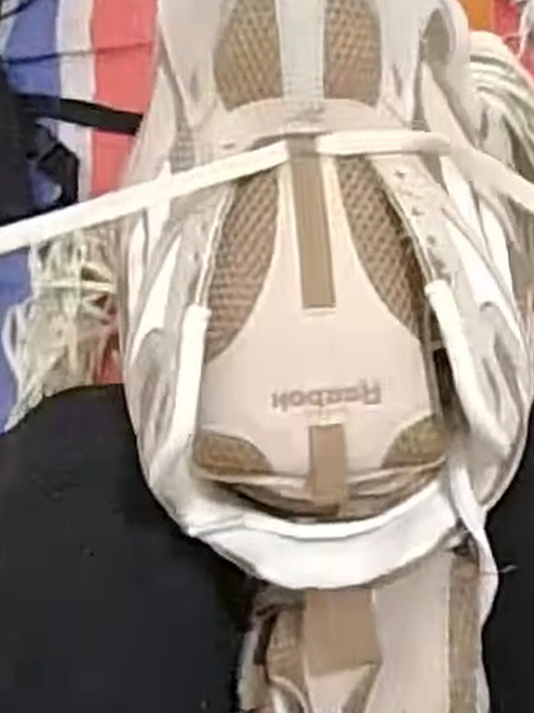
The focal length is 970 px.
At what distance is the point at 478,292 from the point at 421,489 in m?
0.07

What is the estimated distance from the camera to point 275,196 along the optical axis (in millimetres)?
321

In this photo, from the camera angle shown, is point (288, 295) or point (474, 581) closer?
point (288, 295)

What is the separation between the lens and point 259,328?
312 millimetres

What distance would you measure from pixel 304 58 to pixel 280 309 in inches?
3.40

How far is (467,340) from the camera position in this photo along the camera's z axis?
0.978ft

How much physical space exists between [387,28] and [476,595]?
0.20 metres

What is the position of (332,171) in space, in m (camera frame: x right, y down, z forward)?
(0.022, -0.063, 0.322)

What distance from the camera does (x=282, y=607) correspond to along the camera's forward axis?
38.9 cm

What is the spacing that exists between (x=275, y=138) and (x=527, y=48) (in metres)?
0.81

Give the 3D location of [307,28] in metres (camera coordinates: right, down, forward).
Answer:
(0.014, -0.111, 0.319)

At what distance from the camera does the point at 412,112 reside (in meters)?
0.34

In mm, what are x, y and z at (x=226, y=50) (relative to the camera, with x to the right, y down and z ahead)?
(-14, -106, 329)

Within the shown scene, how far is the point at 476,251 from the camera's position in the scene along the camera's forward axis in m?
0.33

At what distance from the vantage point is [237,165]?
32.2cm

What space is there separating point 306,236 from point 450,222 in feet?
0.17

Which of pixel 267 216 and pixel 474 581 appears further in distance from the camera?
pixel 474 581

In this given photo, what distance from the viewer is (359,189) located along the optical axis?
321mm

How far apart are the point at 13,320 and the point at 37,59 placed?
344 millimetres

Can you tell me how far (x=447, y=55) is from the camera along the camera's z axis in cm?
45.5
